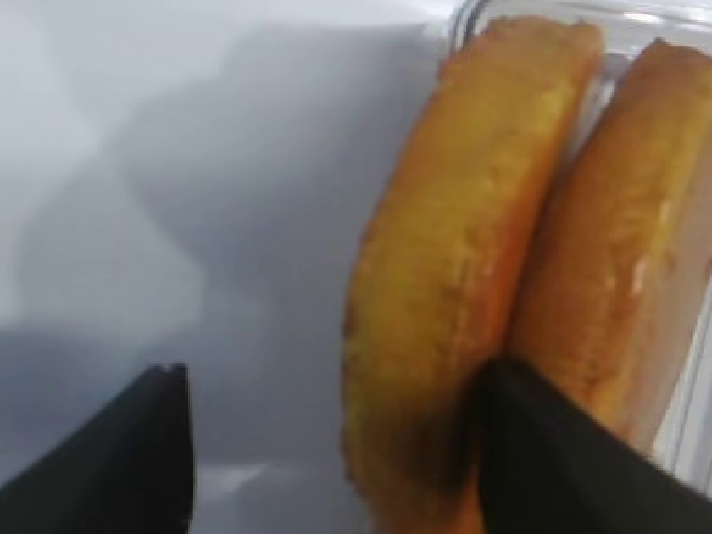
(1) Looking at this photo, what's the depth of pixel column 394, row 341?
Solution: approx. 11.8 centimeters
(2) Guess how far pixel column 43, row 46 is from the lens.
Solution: approx. 17.9 centimeters
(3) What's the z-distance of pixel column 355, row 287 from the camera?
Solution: approx. 12.1 centimeters
